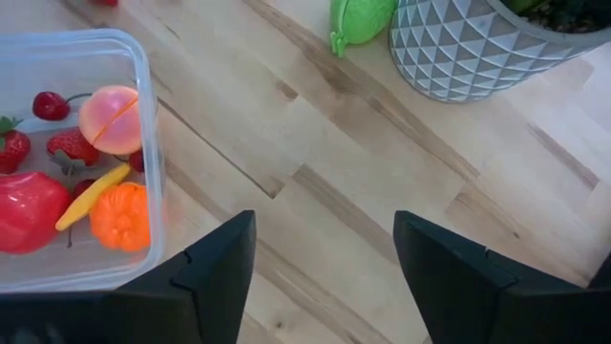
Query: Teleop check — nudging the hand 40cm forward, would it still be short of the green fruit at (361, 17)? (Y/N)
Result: N
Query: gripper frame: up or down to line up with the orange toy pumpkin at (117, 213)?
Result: down
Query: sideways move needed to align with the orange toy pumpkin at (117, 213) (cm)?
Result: 14.5cm left
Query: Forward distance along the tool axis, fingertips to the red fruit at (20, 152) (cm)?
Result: approx. 13.6cm
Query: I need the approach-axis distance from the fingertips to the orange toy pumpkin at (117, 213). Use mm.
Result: approx. 101mm
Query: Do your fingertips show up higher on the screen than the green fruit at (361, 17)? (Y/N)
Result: N
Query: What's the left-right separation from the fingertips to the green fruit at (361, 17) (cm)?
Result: 3.8cm right
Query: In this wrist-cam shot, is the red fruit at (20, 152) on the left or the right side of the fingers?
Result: left
